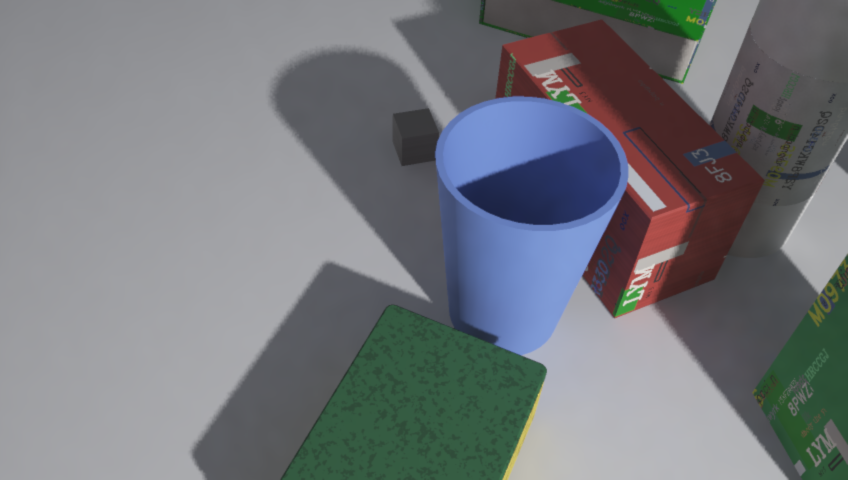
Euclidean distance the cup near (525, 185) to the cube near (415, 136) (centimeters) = 9
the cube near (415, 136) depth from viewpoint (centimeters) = 44
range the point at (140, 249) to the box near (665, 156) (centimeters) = 26
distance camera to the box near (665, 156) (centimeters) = 36
